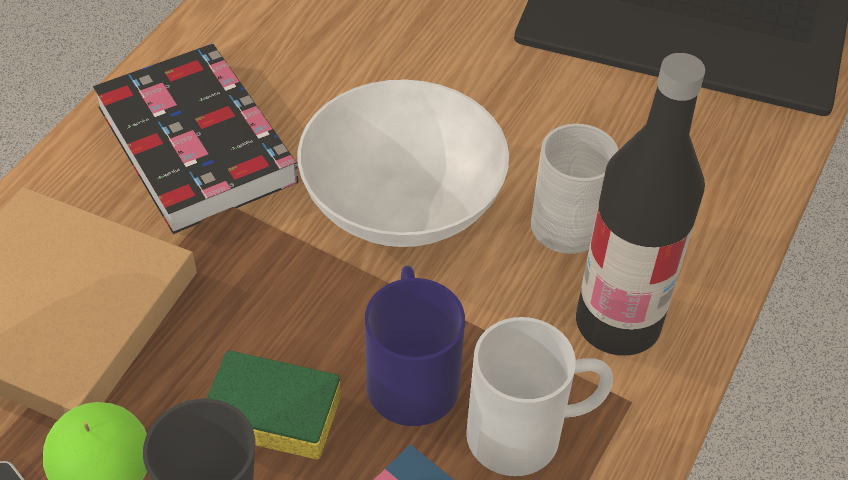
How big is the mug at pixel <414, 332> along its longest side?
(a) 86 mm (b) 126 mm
b

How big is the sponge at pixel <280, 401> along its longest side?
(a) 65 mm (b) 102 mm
b

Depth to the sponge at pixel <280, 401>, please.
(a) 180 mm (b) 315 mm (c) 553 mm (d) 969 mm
d

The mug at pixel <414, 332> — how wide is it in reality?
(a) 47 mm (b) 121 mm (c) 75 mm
c

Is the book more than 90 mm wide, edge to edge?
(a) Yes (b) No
a

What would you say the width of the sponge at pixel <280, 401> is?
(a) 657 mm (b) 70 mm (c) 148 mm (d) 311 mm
b

